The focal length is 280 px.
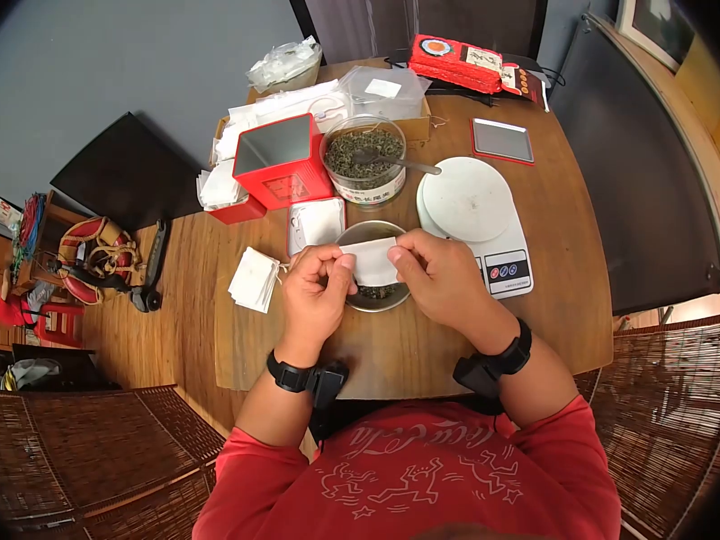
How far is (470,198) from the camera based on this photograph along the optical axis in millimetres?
368

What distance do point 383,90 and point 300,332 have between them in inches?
14.62

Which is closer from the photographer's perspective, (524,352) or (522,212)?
(524,352)

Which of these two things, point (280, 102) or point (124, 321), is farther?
point (124, 321)

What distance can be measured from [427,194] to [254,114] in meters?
0.343

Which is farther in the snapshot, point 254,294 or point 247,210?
point 247,210

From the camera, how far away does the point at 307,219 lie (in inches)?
16.91

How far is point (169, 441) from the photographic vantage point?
2.405 ft

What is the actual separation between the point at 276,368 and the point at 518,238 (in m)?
0.376

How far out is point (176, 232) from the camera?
1.351 m

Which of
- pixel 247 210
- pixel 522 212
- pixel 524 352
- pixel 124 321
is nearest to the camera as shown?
pixel 524 352

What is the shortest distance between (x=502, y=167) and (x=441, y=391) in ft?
1.215

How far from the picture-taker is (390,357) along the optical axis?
0.373 meters

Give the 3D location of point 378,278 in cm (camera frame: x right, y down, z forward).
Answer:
(2.2, 1.0, 32.9)

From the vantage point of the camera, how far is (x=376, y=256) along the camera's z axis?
1.030 feet

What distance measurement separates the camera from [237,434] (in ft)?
1.003

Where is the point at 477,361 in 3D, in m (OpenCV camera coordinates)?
(0.132, 0.101, 0.278)

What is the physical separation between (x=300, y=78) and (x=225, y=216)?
0.305 meters

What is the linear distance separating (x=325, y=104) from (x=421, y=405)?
0.559 meters

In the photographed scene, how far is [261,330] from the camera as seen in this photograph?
0.406m

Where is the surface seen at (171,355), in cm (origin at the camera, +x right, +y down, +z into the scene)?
(-101.3, 46.1, 118.7)

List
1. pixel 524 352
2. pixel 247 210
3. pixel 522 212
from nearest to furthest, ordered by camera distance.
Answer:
pixel 524 352 → pixel 522 212 → pixel 247 210

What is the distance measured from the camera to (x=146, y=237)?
55.62 inches
